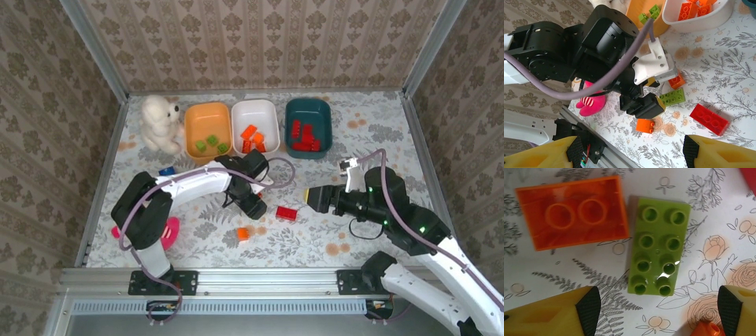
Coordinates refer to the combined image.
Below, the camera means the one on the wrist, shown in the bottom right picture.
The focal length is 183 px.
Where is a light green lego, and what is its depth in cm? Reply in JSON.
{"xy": [656, 251], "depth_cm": 11.2}
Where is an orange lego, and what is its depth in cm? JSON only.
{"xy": [574, 211], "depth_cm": 9.0}
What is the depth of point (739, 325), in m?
0.071
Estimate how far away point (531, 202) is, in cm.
8.6
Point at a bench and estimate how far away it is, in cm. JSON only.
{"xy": [724, 209], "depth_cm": 12.0}
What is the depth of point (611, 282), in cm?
12.7
